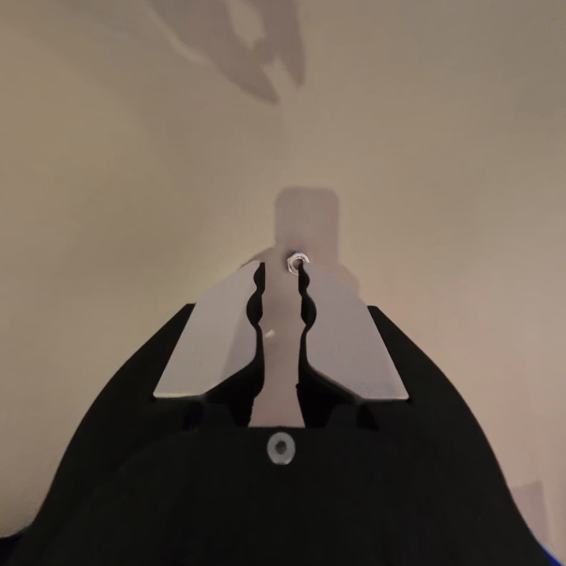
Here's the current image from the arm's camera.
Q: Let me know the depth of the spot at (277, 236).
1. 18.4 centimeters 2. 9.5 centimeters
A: 1. 18.4 centimeters
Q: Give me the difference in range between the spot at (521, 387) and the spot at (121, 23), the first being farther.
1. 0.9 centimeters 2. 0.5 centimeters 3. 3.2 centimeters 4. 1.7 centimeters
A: 3. 3.2 centimeters
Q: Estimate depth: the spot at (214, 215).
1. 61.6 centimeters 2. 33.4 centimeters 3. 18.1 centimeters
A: 3. 18.1 centimeters
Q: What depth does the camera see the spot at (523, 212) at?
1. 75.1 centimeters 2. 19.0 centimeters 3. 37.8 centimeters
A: 2. 19.0 centimeters
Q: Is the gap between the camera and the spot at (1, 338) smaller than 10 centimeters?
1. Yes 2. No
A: 2. No
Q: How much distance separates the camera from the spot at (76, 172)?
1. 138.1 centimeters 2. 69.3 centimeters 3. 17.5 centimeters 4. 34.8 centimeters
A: 3. 17.5 centimeters
